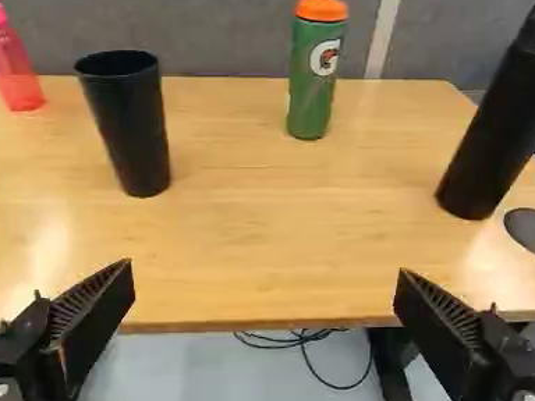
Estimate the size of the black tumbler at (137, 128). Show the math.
Actual span ≈ 17.8 cm
Edge pixels: (112, 51), (159, 193)
Apparent span = √((159 − 112)² + (193 − 51)²) = 150 px
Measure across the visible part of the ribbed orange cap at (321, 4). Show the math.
Actual span ≈ 6.5 cm
Edge pixels: (297, 4), (344, 4)
Apparent span = 344 − 297 = 47 px
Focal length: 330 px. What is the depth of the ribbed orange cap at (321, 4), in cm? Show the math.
Distance = focal length × actual span / apparent span = 330 × 6.5 / 47 = 45.6 cm
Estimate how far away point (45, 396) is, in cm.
11.0
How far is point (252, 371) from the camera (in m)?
0.94
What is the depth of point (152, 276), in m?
0.35
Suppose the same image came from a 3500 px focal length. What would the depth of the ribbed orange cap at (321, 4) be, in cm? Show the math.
Distance = focal length × actual span / apparent span = 3500 × 6.5 / 47 = 484.0 cm
